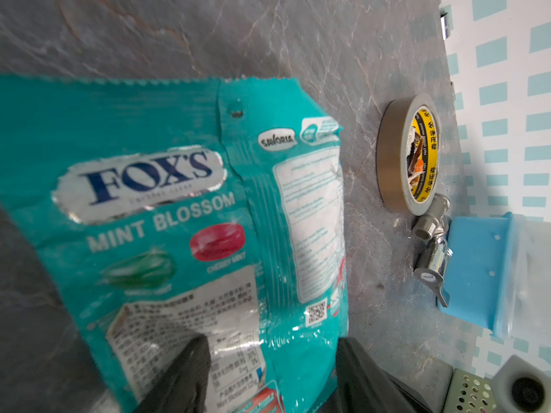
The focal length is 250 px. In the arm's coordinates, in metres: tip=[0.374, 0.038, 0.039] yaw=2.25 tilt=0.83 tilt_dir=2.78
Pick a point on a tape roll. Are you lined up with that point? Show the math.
Tape roll: pixel (407, 140)
Where the gripper would land if it went straight down: (249, 342)
Error right in the image ≈ 0.158 m
Error up in the image ≈ 0.096 m
Image right, in the arm's axes = (cos(yaw), sin(yaw)) = (cos(2.25), sin(2.25)) = (-0.628, 0.778)
Image up, in the arm's axes = (-sin(yaw), cos(yaw)) = (-0.778, -0.628)
Move = error right * image right + error up * image up = 0.158 * (-0.628, 0.778) + 0.096 * (-0.778, -0.628) = (-0.174, 0.063) m
Goal = tip + move = (0.374, 0.038) + (-0.174, 0.063) = (0.200, 0.101) m
Length of the move = sqrt((-0.174)^2 + 0.063^2) = 0.185 m
Lined up (within 0.02 m)? 0.185 >= 0.02, so no
